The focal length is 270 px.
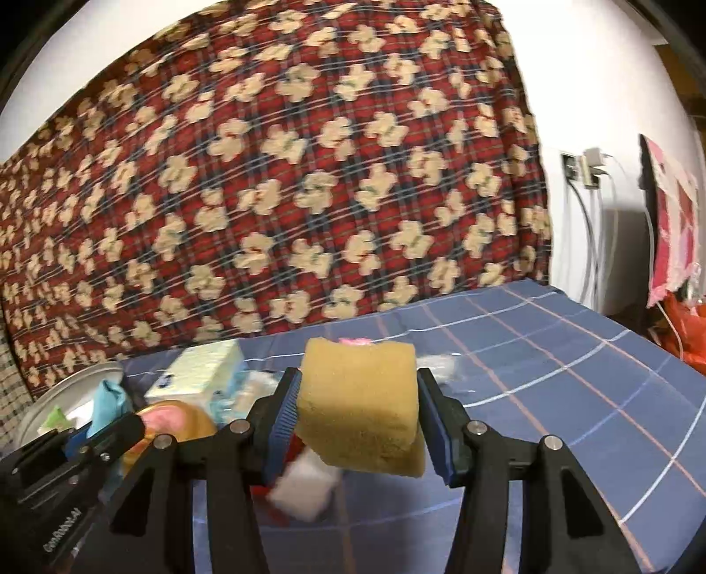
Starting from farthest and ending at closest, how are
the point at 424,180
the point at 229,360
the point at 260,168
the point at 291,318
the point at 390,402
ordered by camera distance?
the point at 291,318
the point at 424,180
the point at 260,168
the point at 229,360
the point at 390,402

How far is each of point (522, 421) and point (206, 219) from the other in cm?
52.3

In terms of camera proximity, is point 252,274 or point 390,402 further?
point 252,274

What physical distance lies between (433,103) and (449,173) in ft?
0.477

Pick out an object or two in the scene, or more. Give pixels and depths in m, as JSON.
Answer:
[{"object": "yellow sponge", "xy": [360, 406], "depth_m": 0.094}]

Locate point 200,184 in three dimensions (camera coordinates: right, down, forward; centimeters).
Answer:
(-26.6, -20.4, 37.6)

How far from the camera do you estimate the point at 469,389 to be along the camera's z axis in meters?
0.259

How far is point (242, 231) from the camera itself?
0.424 metres

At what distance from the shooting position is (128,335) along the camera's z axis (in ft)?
1.455

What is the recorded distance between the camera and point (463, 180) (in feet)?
1.494

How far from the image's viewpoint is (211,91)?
328 mm

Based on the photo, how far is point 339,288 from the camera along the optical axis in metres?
0.498

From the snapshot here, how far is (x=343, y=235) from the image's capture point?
1.535 feet

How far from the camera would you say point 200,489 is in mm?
170

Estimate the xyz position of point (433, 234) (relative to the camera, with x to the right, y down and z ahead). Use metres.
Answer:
(0.143, -0.130, 0.481)

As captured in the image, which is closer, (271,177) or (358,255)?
(271,177)

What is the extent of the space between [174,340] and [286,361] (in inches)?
11.27

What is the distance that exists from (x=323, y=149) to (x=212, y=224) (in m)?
0.229
